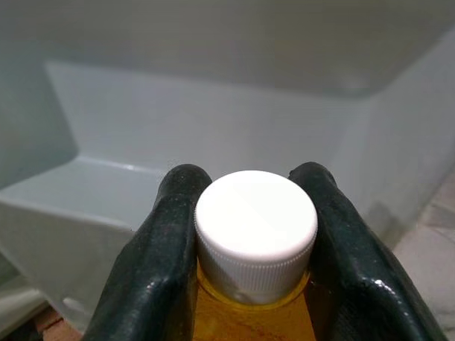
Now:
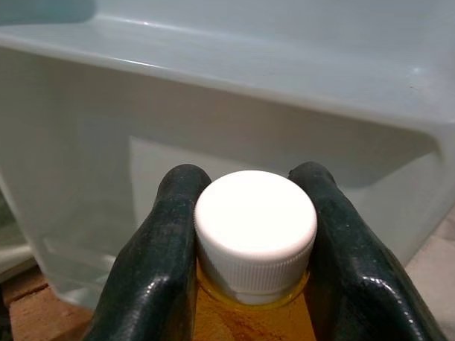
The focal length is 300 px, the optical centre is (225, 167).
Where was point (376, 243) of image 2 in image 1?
on the gripper
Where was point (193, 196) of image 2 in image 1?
on the gripper
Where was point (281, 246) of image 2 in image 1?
on the gripper
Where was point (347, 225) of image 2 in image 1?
on the gripper
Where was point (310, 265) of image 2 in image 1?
on the gripper
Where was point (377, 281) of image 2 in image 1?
on the gripper
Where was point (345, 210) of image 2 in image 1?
on the gripper
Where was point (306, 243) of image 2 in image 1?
on the gripper
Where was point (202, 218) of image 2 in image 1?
on the gripper
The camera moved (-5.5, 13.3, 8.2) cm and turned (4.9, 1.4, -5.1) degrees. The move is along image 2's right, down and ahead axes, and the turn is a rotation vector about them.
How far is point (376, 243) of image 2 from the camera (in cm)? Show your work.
Match in image 1: it moves with the camera, so can't triangulate
Depth ≈ 6.2 cm
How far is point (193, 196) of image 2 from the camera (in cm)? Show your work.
Match in image 1: it moves with the camera, so can't triangulate
Depth ≈ 7.5 cm
